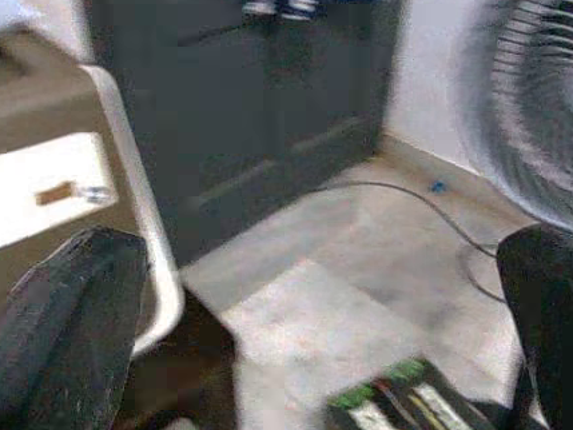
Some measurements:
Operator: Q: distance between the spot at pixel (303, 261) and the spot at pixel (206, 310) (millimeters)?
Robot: Around 656 millimeters, point to point.
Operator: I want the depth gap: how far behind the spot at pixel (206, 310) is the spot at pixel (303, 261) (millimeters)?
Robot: The spot at pixel (303, 261) sits 645 millimeters further back.
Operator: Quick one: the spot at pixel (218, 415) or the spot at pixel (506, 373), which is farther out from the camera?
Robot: The farther one is the spot at pixel (506, 373).
